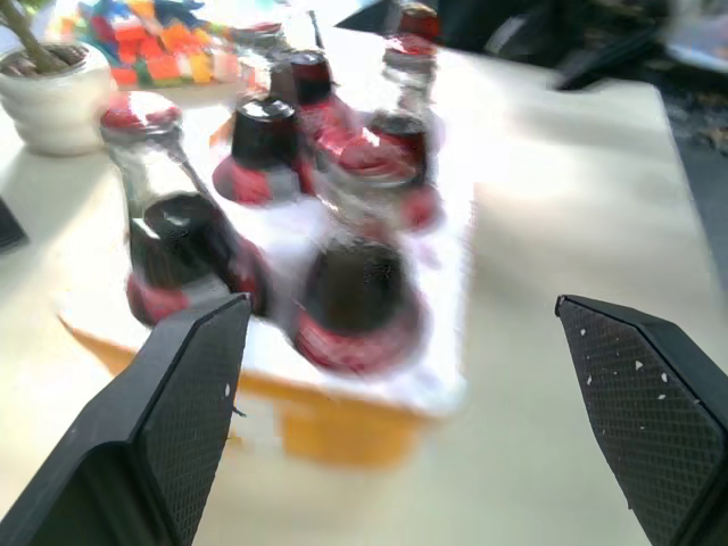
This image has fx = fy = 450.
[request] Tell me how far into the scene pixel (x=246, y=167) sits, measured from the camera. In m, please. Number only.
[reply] 0.239
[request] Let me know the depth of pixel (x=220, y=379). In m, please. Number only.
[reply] 0.083
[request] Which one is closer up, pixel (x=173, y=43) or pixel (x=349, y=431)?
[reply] pixel (x=349, y=431)
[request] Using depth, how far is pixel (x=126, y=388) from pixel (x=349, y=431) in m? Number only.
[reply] 0.142
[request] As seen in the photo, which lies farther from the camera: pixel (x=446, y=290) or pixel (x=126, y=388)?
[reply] pixel (x=446, y=290)
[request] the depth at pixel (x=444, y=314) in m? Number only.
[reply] 0.199
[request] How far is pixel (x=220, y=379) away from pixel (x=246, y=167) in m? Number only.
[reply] 0.178
